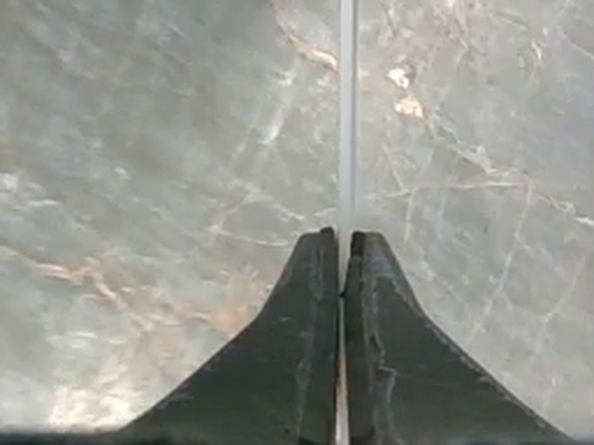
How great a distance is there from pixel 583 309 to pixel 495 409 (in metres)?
0.139

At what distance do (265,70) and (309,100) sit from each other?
0.044ft

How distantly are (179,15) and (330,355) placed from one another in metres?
0.163

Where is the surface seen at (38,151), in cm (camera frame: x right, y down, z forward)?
(-7.0, -2.0, 27.6)

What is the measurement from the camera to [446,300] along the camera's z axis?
228 mm

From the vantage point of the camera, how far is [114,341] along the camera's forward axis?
10.92 inches

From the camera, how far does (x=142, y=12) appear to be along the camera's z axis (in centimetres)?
25.0

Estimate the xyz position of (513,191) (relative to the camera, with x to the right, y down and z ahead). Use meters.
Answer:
(0.047, -0.007, 0.215)

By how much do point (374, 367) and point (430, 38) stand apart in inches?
5.33

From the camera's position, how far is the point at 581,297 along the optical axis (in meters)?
0.213

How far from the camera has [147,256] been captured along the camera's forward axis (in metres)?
0.266

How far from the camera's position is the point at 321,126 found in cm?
23.3

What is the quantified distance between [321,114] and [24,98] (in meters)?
0.090

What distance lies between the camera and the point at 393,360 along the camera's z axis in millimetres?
95

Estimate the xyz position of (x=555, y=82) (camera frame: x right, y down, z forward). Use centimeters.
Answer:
(5.4, -2.9, 20.5)

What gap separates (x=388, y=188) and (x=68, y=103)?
0.093 meters

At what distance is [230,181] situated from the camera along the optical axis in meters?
0.248

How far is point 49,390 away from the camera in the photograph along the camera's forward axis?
29.3 centimetres
